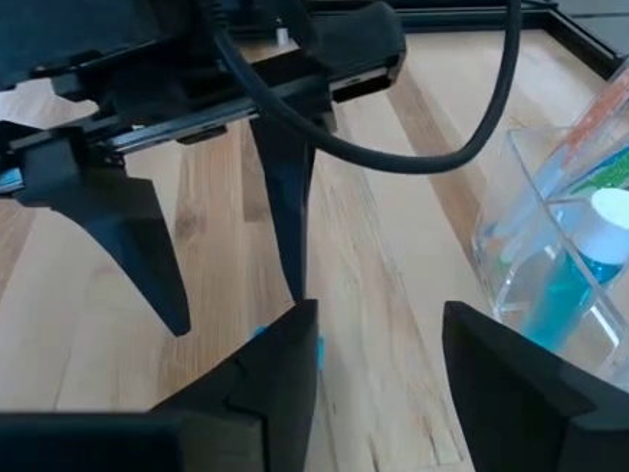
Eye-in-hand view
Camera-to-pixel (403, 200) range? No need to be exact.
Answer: About 32 cm from the camera.
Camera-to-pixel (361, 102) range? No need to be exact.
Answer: About 41 cm from the camera.
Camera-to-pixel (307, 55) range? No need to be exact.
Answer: About 16 cm from the camera.
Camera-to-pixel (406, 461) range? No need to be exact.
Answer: About 20 cm from the camera.
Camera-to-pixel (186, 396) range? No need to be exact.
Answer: About 6 cm from the camera.
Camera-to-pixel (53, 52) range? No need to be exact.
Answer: About 12 cm from the camera.
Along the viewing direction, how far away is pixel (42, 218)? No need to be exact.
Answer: I'd say 30 cm.
